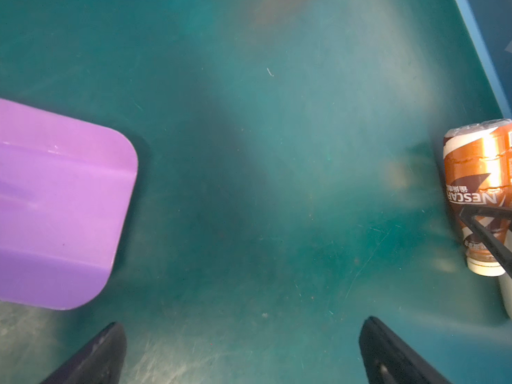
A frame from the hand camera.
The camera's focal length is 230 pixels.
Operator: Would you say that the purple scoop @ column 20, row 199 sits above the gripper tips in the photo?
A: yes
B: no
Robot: A
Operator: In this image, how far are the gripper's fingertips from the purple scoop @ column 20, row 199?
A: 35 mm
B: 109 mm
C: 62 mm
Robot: B
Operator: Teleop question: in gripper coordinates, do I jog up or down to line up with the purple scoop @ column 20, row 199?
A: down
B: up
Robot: B
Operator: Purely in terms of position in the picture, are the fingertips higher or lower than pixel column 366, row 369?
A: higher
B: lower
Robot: A
